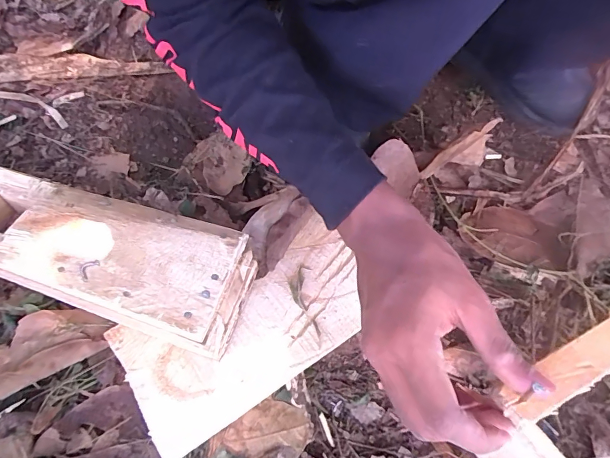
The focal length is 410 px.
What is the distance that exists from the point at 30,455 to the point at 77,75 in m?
0.415

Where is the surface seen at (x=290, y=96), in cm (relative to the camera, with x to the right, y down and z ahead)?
(-1.0, -9.2, 28.6)

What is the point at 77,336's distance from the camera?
0.342m

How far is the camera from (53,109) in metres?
0.451

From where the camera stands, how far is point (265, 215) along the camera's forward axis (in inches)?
15.26

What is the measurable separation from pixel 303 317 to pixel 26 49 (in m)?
0.489

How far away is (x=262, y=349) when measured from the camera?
0.349 meters

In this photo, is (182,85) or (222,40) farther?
(182,85)

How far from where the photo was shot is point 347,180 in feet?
0.892

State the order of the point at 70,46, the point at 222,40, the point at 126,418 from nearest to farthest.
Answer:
the point at 222,40
the point at 126,418
the point at 70,46

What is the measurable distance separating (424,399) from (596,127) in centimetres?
47.1

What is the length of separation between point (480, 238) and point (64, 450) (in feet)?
1.369

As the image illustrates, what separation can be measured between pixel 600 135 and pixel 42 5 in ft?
2.385

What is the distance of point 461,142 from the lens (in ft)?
1.402

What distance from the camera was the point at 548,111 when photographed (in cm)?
49.0

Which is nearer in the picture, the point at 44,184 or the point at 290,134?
the point at 290,134

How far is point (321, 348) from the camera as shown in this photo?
0.353m

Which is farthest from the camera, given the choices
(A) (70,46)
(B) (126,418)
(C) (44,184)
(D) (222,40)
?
(A) (70,46)

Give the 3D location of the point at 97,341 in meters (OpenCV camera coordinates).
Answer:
(-0.180, 0.097, 0.343)

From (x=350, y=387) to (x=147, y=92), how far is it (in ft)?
1.347

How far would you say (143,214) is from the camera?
1.081 feet

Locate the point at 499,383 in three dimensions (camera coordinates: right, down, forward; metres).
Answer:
(0.108, 0.087, 0.236)
